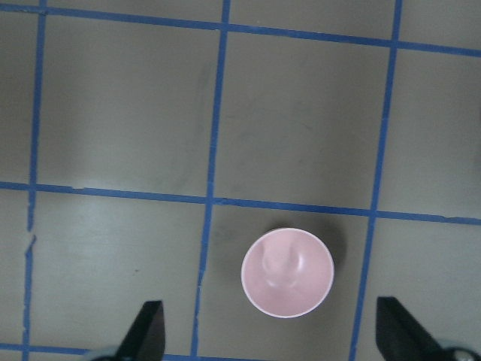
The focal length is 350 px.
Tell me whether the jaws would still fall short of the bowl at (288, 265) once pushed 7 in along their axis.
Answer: Yep.
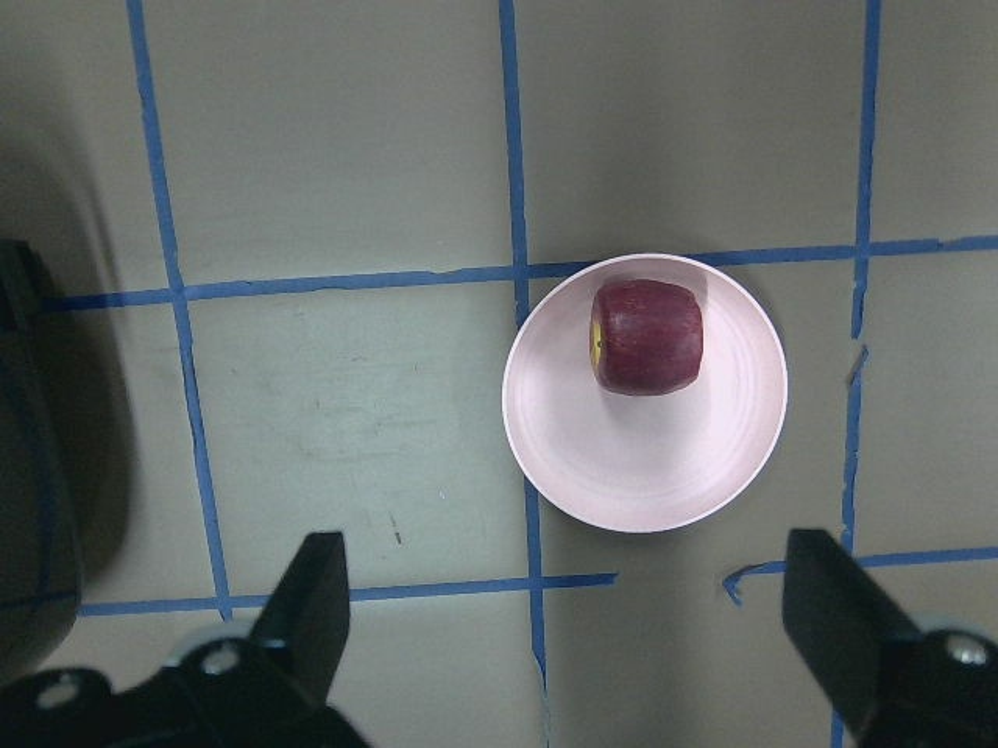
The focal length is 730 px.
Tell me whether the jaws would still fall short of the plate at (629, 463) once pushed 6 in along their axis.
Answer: Yep.
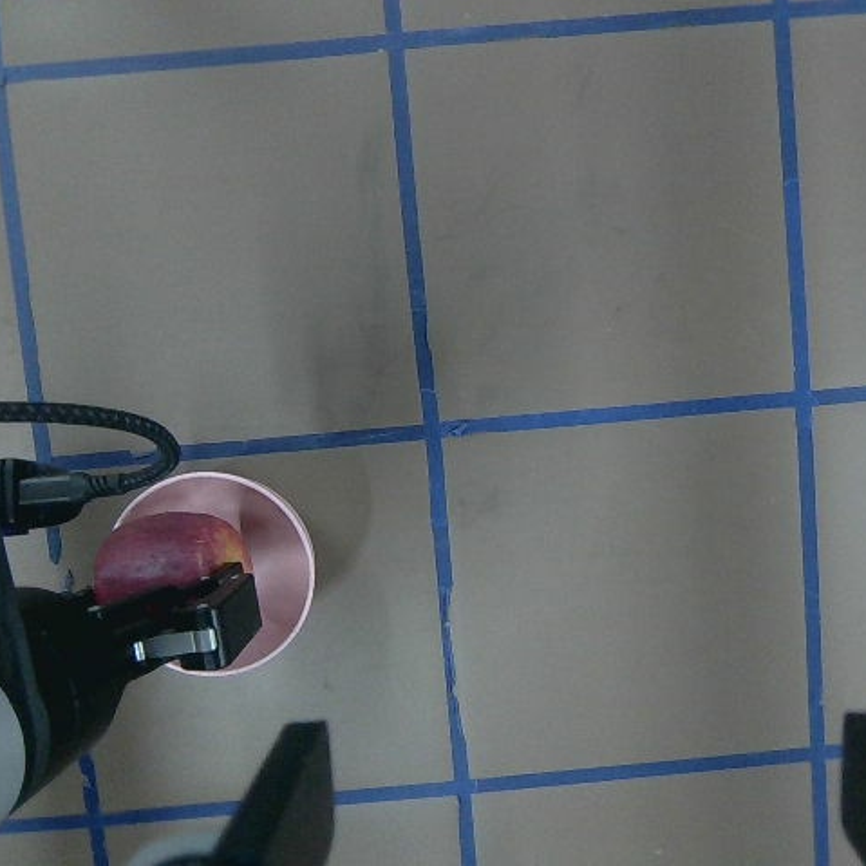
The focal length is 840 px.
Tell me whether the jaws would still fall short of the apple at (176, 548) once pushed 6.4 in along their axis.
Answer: Yep.
